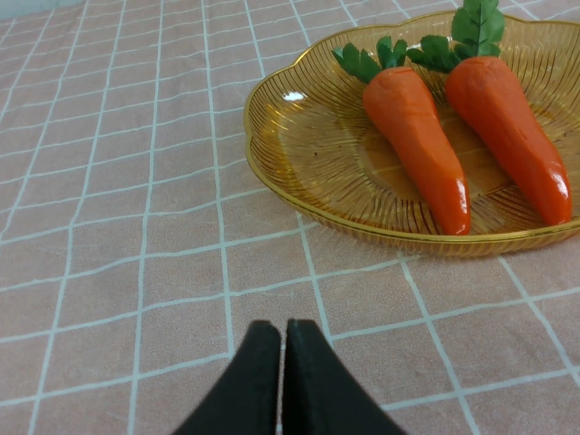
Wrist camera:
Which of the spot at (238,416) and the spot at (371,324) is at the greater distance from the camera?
The spot at (371,324)

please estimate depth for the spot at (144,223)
33.8 centimetres

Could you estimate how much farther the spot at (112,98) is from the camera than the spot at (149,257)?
15.3 centimetres

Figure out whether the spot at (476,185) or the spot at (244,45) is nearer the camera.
The spot at (476,185)

